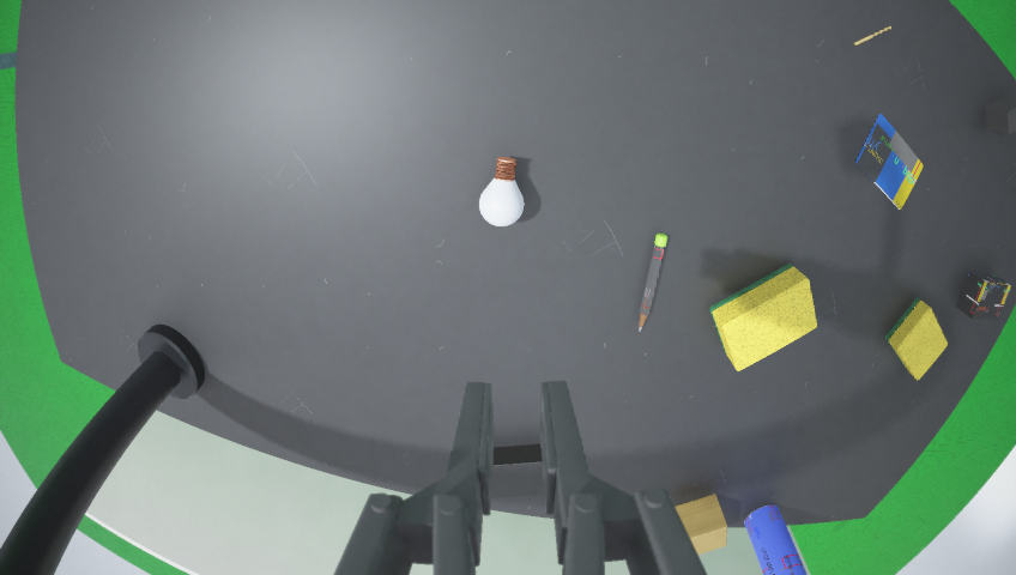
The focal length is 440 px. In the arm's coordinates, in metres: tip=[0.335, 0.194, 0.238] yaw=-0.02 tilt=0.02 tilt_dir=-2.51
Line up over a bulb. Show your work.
Bulb: at (502, 195)
Going straight down, the gripper lands at: (517, 217)
Gap right in the picture ≈ -0.010 m
Gap up in the picture ≈ 0.017 m
Picture right, in the arm's axes = (cos(yaw), sin(yaw)) = (cos(-0.02), sin(-0.02)) = (1.000, -0.020)
Picture up, in the arm's axes = (-sin(yaw), cos(yaw)) = (0.020, 1.000)
Move = gap right × picture right + gap up × picture up = -0.010 × (1.000, -0.020) + 0.017 × (0.020, 1.000) = (-0.010, 0.017) m
New position = tip + move = (0.335, 0.194) + (-0.010, 0.017) = (0.325, 0.211) m
Length of the move = √((-0.010)² + 0.017²) = 0.01972 m
Already lined up (within 0.02 m)? 0.01972 < 0.02, so yes
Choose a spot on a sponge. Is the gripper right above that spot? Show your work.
Sponge: at (764, 316)
Going straight down, the gripper lands at: (517, 217)
Gap right in the picture ≈ 0.200 m
Gap up in the picture ≈ -0.077 m
Picture right, in the arm's axes = (cos(yaw), sin(yaw)) = (cos(-0.02), sin(-0.02)) = (1.000, -0.020)
Picture up, in the arm's axes = (-sin(yaw), cos(yaw)) = (0.020, 1.000)
Move = gap right × picture right + gap up × picture up = 0.200 × (1.000, -0.020) + (-0.077) × (0.020, 1.000) = (0.198, -0.081) m
New position = tip + move = (0.335, 0.194) + (0.198, -0.081) = (0.533, 0.113) m
Length of the move = √(0.198² + (-0.081)²) = 0.214 m
Lined up (within 0.02 m)? 0.214 ≥ 0.02, so no
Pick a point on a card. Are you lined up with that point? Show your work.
Card: at (889, 162)
Going straight down, the gripper lands at: (517, 217)
Gap right in the picture ≈ 0.336 m
Gap up in the picture ≈ 0.058 m
Picture right, in the arm's axes = (cos(yaw), sin(yaw)) = (cos(-0.02), sin(-0.02)) = (1.000, -0.020)
Picture up, in the arm's axes = (-sin(yaw), cos(yaw)) = (0.020, 1.000)
Move = gap right × picture right + gap up × picture up = 0.336 × (1.000, -0.020) + 0.058 × (0.020, 1.000) = (0.337, 0.051) m
New position = tip + move = (0.335, 0.194) + (0.337, 0.051) = (0.672, 0.245) m
Length of the move = √(0.337² + 0.051²) = 0.341 m
Lined up (within 0.02 m)? 0.341 ≥ 0.02, so no
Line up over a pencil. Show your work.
Pencil: at (652, 277)
Going straight down, the gripper lands at: (517, 217)
Gap right in the picture ≈ 0.103 m
Gap up in the picture ≈ -0.053 m
Picture right, in the arm's axes = (cos(yaw), sin(yaw)) = (cos(-0.02), sin(-0.02)) = (1.000, -0.020)
Picture up, in the arm's axes = (-sin(yaw), cos(yaw)) = (0.020, 1.000)
Move = gap right × picture right + gap up × picture up = 0.103 × (1.000, -0.020) + (-0.053) × (0.020, 1.000) = (0.102, -0.055) m
New position = tip + move = (0.335, 0.194) + (0.102, -0.055) = (0.437, 0.139) m
Length of the move = √(0.102² + (-0.055)²) = 0.116 m
Already lined up (within 0.02 m)? 0.116 ≥ 0.02, so no
